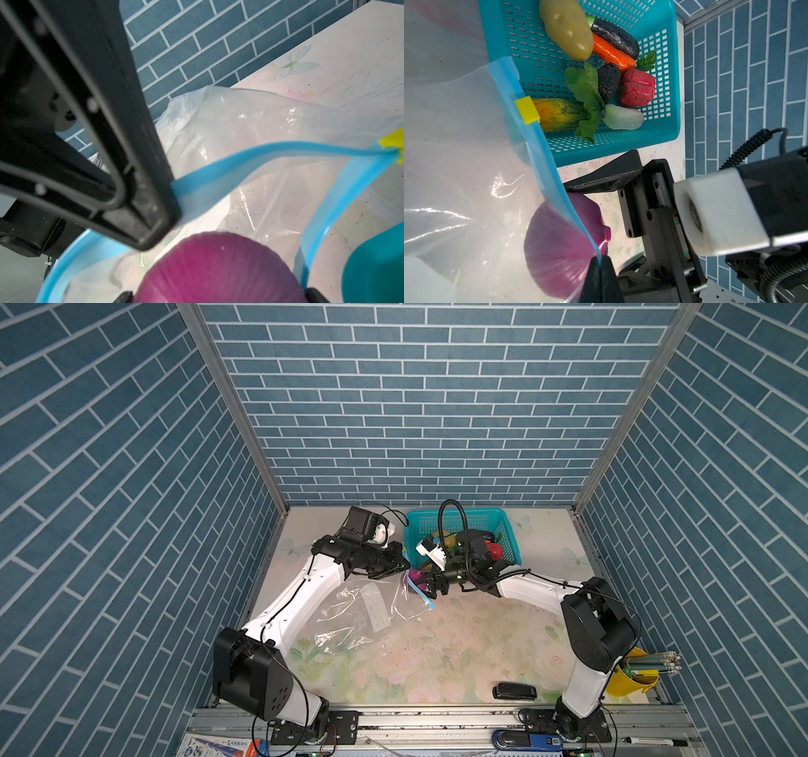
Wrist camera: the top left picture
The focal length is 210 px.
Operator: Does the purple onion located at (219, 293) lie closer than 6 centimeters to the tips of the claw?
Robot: Yes
